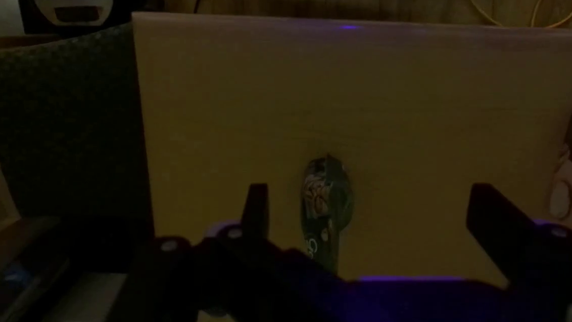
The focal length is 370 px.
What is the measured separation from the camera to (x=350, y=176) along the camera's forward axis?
0.49 meters

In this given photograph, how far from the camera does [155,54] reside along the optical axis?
465mm

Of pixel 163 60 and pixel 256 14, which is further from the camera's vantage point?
pixel 256 14

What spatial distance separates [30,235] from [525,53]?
53.45 inches

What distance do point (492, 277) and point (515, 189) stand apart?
0.14 meters

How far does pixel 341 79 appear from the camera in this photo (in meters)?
0.45

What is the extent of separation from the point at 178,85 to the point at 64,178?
55.0 cm

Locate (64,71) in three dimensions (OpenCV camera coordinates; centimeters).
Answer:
(-45.1, -18.4, 77.8)

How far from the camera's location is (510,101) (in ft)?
1.46

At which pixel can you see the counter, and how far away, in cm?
(410, 105), 45.7 cm

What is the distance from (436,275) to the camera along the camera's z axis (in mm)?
535

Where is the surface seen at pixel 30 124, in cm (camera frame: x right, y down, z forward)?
(-55.3, -8.0, 82.9)

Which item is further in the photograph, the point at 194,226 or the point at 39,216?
the point at 39,216

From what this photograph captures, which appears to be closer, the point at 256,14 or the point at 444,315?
the point at 444,315

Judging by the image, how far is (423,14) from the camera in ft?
3.69

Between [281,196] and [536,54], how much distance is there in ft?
1.18

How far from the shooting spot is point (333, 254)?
1.258 ft

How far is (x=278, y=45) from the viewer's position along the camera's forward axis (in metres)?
0.45
